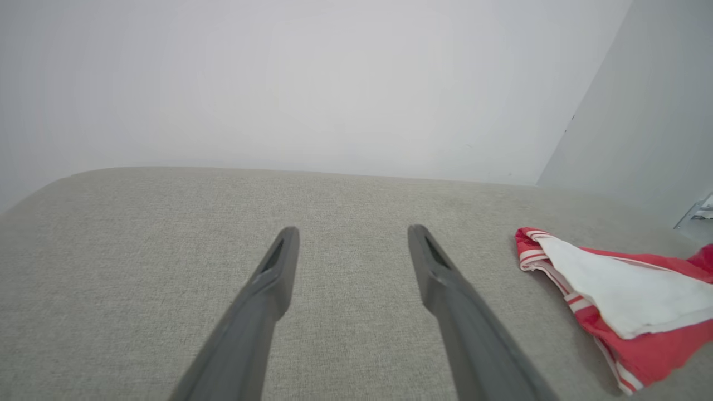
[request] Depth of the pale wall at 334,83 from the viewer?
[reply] Approx. 534 millimeters
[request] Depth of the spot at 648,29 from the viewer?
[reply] Approx. 572 millimeters
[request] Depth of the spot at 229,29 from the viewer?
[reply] Approx. 450 millimeters
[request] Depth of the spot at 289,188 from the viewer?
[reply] Approx. 387 millimeters
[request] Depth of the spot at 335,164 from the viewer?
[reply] Approx. 620 millimeters
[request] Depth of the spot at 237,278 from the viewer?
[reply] Approx. 240 millimeters
